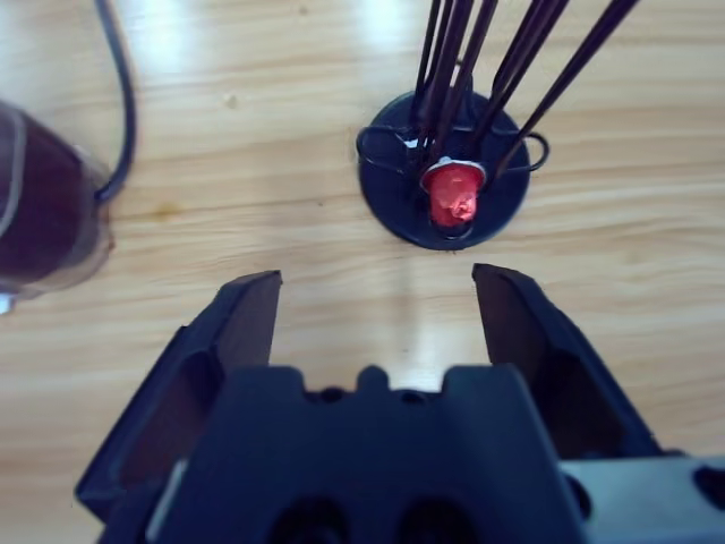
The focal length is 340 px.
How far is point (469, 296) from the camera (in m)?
0.217
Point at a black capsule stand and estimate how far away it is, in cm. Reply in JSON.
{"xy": [391, 217], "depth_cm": 21.7}
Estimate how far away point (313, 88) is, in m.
0.235
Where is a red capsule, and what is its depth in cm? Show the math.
Position in the image: (453, 196)
Endpoints: (441, 227), (458, 160)
Apparent span = sqrt((458 - 441)**2 + (227 - 160)**2) = 69 px
Real span ~ 3.9 cm
Distance from the camera = focal length * real span / apparent span = 340 * 3.9 / 69 = 19.2 cm
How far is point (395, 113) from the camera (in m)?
0.224
